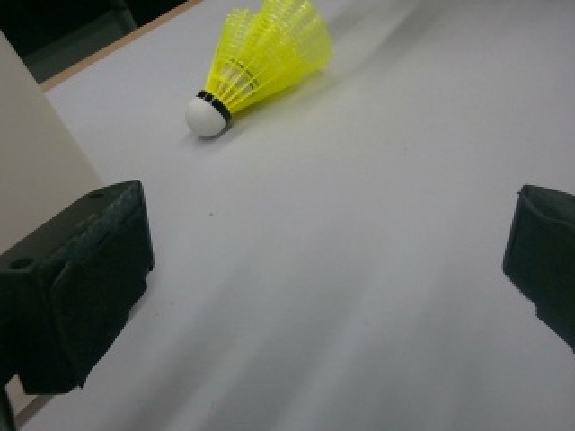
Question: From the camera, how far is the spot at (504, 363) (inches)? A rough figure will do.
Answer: 5

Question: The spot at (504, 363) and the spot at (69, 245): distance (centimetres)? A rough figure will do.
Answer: 13

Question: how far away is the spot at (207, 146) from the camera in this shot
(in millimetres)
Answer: 260

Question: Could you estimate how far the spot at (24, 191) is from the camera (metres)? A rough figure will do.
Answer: 0.13

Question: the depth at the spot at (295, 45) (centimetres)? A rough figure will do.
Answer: 27

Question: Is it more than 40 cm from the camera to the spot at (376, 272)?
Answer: No

